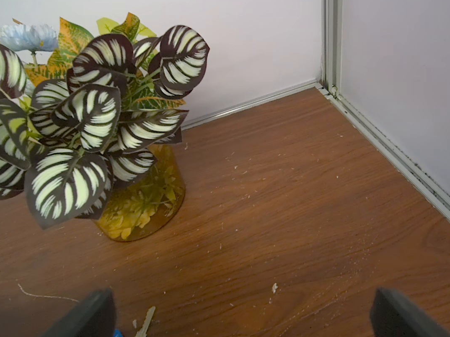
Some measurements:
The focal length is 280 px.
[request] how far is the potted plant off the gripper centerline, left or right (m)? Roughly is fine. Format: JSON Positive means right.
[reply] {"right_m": -0.14}
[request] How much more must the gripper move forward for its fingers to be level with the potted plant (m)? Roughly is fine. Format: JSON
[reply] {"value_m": 0.15}
